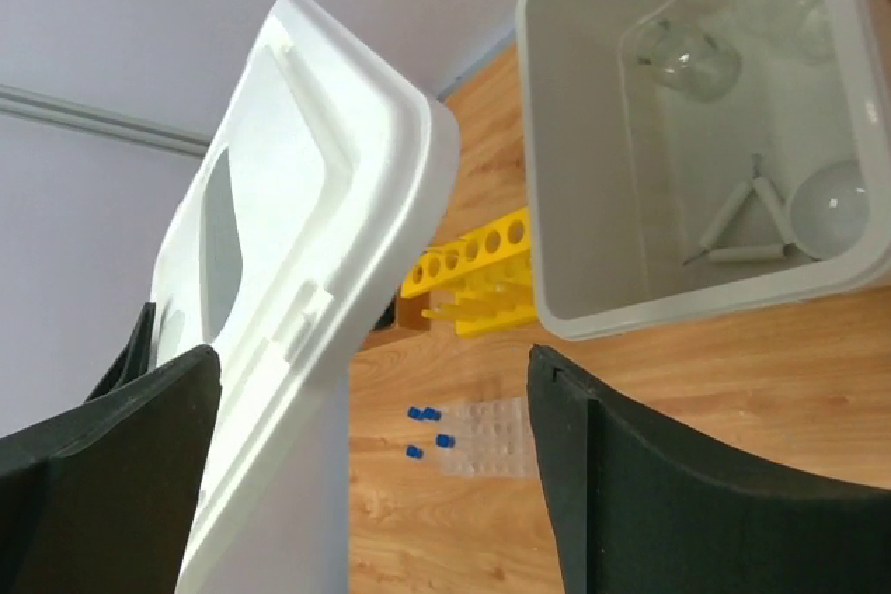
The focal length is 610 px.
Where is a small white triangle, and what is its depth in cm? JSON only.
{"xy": [742, 221], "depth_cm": 44.0}
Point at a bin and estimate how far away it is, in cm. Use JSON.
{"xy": [592, 198], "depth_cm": 45.5}
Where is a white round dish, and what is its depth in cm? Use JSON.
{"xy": [831, 207], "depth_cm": 37.5}
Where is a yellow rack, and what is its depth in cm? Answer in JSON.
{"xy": [474, 261], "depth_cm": 57.4}
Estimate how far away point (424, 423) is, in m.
0.769
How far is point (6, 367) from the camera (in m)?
0.773
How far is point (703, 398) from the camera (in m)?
0.456
